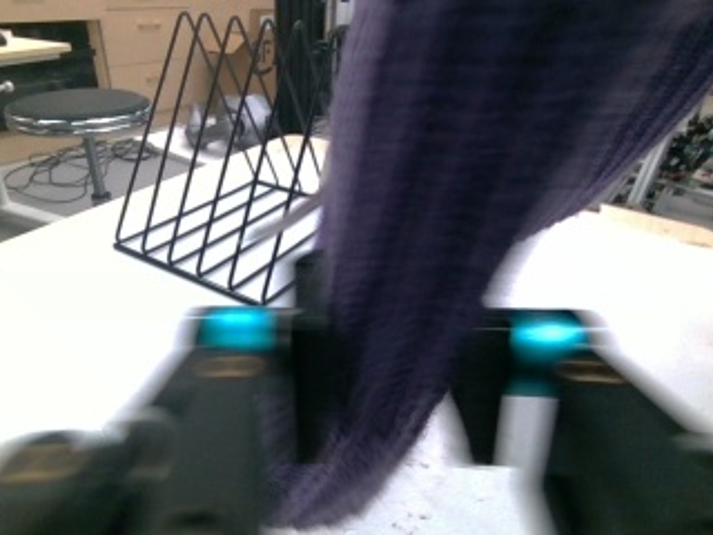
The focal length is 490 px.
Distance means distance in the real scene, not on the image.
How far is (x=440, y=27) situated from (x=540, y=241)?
0.455 meters

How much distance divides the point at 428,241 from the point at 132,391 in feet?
0.840

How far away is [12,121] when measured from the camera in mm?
1014

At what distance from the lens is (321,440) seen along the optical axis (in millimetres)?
83

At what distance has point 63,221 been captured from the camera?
1.454 ft

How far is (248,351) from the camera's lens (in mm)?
75

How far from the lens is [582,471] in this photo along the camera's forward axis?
6.1cm

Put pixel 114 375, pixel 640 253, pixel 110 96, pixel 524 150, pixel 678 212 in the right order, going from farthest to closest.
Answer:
pixel 678 212 > pixel 110 96 > pixel 640 253 > pixel 114 375 > pixel 524 150

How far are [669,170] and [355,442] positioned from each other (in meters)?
2.685

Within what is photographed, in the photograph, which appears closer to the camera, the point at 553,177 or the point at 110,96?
the point at 553,177

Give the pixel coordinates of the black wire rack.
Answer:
(228, 212)

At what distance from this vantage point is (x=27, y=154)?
2.335 m

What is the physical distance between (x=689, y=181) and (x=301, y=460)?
8.996 feet

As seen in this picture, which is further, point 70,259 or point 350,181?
point 70,259

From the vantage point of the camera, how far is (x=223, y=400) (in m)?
0.062

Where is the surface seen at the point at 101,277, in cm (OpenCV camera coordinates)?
(-19.8, 0.8, 36.5)

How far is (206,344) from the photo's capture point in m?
0.075

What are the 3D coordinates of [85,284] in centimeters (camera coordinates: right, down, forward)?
(-20.6, 1.3, 35.6)
